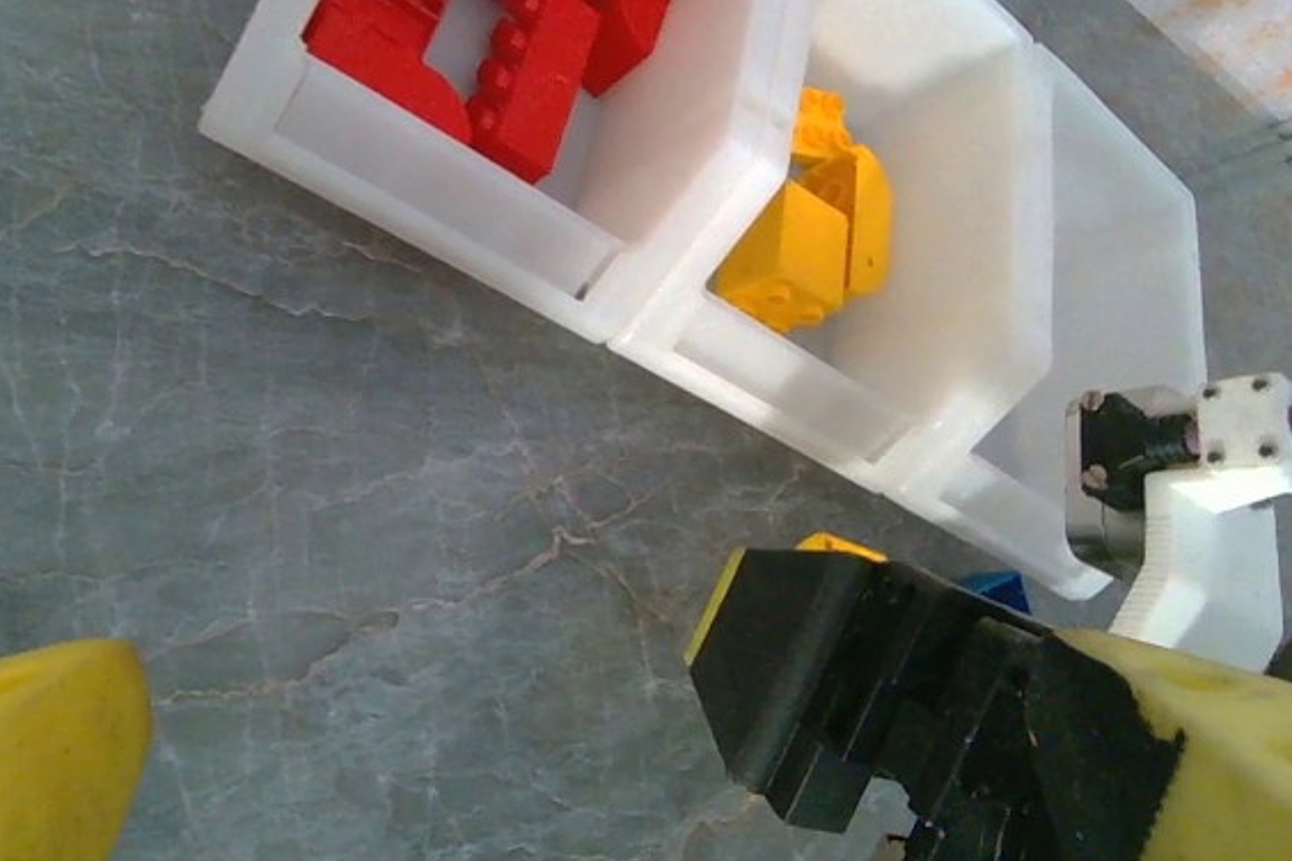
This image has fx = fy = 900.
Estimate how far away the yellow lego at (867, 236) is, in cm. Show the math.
Physical span ≈ 5.1 cm
Opposite edges: (836, 160), (886, 281)
Span in pixels = √((886 - 836)² + (281 - 160)²) = 131 px
Depth = focal length · physical span / span in pixels = 900 · 5.1 / 131 = 35.0 cm
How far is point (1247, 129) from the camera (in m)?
0.70
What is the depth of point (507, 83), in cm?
25.8
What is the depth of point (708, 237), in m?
0.24
